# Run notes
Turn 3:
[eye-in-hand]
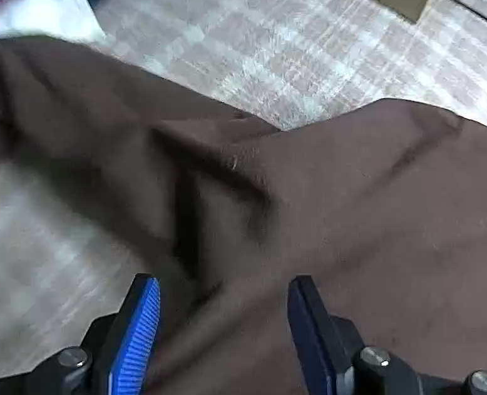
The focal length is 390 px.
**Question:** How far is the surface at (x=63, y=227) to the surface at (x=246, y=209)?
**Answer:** Approximately 9.9 cm

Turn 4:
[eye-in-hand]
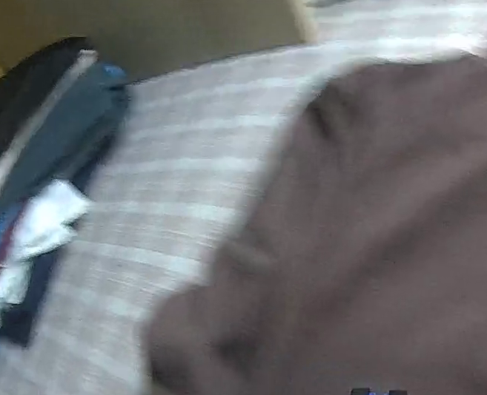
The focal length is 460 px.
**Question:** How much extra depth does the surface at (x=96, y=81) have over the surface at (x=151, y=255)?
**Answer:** Approximately 9.9 cm

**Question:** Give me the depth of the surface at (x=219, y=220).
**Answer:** Approximately 29.5 cm

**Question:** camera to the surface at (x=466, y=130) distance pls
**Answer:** Approximately 20.4 cm

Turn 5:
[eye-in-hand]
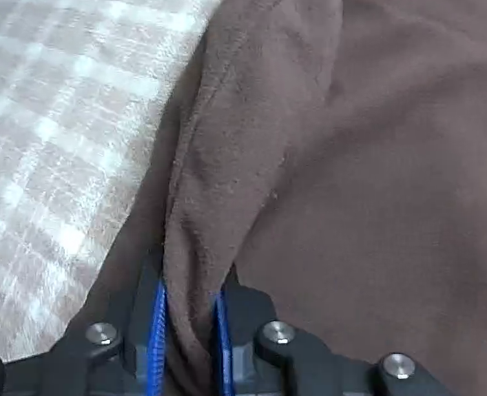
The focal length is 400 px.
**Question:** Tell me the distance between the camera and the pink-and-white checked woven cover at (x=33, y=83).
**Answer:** Approximately 19.0 cm

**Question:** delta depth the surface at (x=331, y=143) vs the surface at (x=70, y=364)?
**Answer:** Approximately 6.4 cm

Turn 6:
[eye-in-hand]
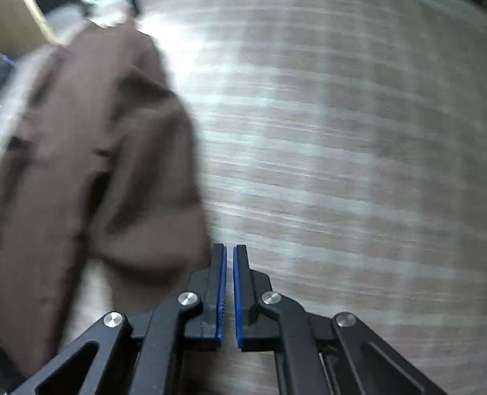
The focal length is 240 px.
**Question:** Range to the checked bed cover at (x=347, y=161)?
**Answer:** Approximately 18.4 cm

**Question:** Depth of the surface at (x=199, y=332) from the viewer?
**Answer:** Approximately 6.7 cm

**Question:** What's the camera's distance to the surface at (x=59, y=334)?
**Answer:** Approximately 18.0 cm

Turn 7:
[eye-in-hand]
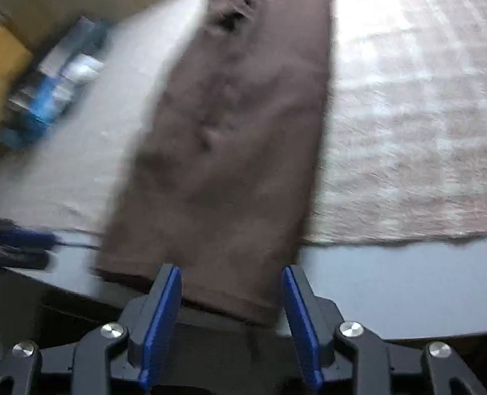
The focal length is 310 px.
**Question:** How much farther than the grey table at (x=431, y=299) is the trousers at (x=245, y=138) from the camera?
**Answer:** Approximately 10.5 cm

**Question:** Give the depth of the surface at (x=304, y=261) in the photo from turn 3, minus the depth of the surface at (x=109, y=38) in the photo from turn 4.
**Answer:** -31.0 cm

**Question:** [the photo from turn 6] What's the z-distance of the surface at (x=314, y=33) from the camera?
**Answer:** Approximately 22.0 cm

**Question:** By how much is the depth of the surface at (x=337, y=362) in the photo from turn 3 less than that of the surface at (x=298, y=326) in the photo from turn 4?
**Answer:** 11.8 cm

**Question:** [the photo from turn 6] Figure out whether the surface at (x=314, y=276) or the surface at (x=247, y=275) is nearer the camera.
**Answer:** The surface at (x=247, y=275)

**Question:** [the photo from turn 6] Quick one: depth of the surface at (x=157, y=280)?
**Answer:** Approximately 17.5 cm

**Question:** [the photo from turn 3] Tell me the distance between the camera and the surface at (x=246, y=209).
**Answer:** Approximately 17.6 cm

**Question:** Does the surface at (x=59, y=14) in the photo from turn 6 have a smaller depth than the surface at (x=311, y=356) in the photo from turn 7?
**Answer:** No

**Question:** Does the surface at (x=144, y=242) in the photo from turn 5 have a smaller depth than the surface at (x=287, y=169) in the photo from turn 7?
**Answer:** Yes

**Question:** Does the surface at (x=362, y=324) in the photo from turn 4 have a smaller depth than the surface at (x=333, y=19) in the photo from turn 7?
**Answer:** Yes

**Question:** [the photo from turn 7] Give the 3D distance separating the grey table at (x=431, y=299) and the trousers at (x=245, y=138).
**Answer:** Approximately 19.8 cm

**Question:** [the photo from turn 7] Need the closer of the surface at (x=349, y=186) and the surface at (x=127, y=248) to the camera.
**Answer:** The surface at (x=349, y=186)

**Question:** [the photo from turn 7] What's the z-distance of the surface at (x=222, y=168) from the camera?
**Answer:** Approximately 26.8 cm

